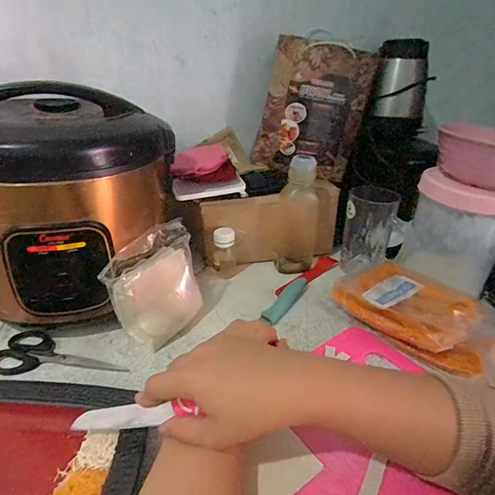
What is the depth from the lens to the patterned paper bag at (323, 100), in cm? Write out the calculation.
Edge pixels: (317, 40), (286, 171)
True size across the line of sight ≈ 21.5 cm
Size in the image = √((317 − 286)² + (171 − 40)²) = 135 px
Focal length ≈ 370 px
Depth = focal length × true size / size in the image = 370 × 21.5 / 135 = 58.9 cm
